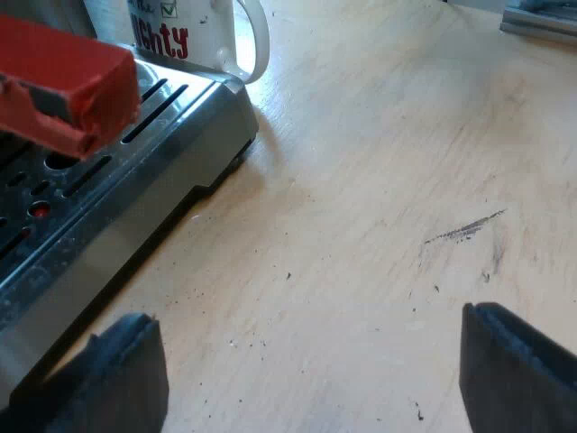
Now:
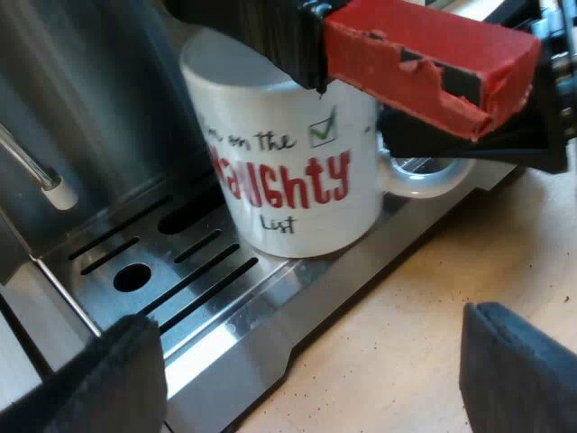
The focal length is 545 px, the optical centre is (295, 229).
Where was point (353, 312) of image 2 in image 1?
[88, 333]
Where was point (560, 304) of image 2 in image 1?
[284, 280]
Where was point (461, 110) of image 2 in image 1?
[60, 130]
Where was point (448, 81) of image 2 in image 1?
[38, 101]
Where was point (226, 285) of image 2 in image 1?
out of view
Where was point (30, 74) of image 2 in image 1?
out of view
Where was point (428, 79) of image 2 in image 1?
[20, 100]
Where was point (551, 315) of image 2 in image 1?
[277, 292]
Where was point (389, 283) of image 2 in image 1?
[124, 294]
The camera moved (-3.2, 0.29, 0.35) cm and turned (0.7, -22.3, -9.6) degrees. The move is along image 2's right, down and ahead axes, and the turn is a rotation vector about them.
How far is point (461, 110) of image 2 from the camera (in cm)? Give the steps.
Same point in image 1: (60, 130)
Lens distortion: small
With the camera's turn undone = (60, 130) rotated by (-0.7, 22.3, 9.6) degrees = (302, 126)
Shift in x = 302 - 461 = -159 px
Pixels from centre = 302 - 295 = 7 px
Depth = (focal length * move right - pixels from centre * move ahead) / shift = (545 * (-3.2) - 7 * 0.35) / (-159) = (-1744 - 2.45) / (-159) = -1746.45 / (-159) = 11.0 cm
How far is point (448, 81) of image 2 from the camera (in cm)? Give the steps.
Same point in image 1: (38, 101)
Lens distortion: small
With the camera's turn undone = (38, 101) rotated by (-0.7, 22.3, 9.6) degrees = (288, 98)
Shift in x = 288 - 448 = -160 px
Pixels from centre = 288 - 295 = -7 px
Depth = (focal length * move right - pixels from centre * move ahead) / shift = (545 * (-3.2) - (-7) * 0.35) / (-160) = (-1744 - (-2.45)) / (-160) = -1741.55 / (-160) = 10.9 cm
